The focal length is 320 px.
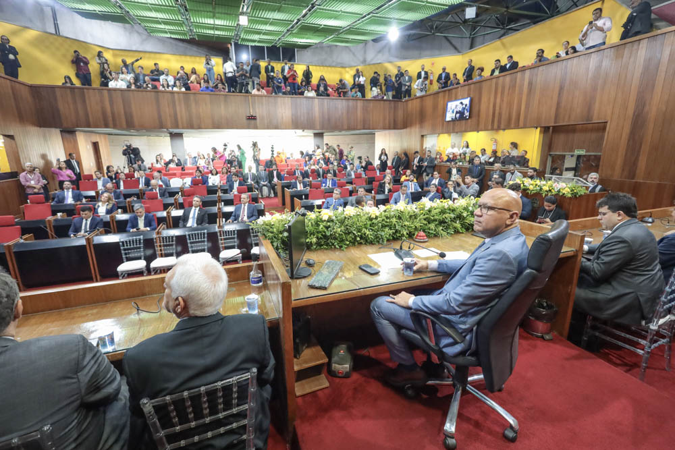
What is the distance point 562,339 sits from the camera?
109 inches

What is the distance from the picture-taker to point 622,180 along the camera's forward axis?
6.43 metres

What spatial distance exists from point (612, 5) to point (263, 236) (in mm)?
11372

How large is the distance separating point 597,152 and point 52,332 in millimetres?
10270

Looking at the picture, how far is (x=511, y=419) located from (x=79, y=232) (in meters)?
6.22

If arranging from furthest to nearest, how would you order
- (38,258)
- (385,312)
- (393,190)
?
(393,190), (38,258), (385,312)

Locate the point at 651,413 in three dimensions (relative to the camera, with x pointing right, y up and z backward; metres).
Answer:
(1.99, -1.20, -2.01)

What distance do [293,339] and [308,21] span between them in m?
11.0

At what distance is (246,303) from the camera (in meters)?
2.29

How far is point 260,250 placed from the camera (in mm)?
2705

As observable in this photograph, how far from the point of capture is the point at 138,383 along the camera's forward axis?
114 cm

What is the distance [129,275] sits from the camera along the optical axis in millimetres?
4715

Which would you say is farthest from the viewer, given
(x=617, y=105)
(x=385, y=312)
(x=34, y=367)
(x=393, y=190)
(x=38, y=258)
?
(x=393, y=190)

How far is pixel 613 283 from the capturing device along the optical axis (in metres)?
2.54

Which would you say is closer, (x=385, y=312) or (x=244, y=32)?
(x=385, y=312)

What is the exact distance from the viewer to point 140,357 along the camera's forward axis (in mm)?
1141

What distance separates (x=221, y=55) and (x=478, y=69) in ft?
41.5

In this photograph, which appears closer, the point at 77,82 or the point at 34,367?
the point at 34,367

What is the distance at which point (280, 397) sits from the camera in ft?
7.19

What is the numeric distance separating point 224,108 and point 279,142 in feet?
16.3

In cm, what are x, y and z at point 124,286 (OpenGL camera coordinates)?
(-159, -46, -236)

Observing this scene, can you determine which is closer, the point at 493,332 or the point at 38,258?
the point at 493,332

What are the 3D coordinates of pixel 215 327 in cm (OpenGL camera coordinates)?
(-49, -41, -126)
